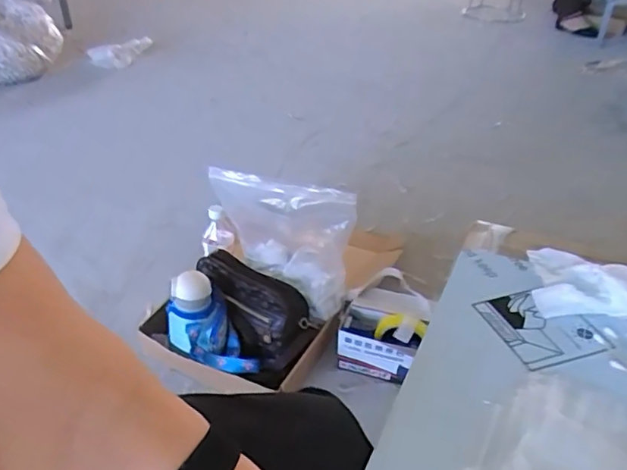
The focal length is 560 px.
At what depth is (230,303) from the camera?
1065 millimetres

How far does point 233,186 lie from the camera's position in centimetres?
101.5

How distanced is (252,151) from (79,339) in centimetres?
198.7

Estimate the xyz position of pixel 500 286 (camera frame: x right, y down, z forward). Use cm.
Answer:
(19.2, 5.3, 58.5)

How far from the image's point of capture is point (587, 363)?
0.502 metres

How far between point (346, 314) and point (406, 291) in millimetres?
156

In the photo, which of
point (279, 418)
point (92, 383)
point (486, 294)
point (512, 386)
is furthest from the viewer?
point (486, 294)

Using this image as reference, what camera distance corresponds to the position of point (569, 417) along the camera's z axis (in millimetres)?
448

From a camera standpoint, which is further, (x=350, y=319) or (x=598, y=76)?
(x=598, y=76)

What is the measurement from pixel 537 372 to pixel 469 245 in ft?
0.626

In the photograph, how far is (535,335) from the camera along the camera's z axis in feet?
1.737

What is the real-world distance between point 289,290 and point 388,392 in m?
0.264

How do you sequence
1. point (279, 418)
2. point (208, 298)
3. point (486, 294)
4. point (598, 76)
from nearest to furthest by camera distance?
point (279, 418)
point (486, 294)
point (208, 298)
point (598, 76)

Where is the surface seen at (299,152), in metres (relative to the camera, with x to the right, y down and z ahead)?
(-0.052, -0.294, 1.999)

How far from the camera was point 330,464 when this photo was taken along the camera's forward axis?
41.2 cm

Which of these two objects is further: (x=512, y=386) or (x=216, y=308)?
(x=216, y=308)

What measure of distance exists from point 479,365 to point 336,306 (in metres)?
0.605

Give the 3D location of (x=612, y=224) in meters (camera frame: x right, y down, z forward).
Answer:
(0.874, -0.030, 1.677)

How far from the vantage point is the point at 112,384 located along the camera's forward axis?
0.250 metres

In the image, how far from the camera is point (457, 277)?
607 mm

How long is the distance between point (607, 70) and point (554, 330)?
2109mm

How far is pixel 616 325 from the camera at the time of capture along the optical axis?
53.0cm

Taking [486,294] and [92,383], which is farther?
[486,294]
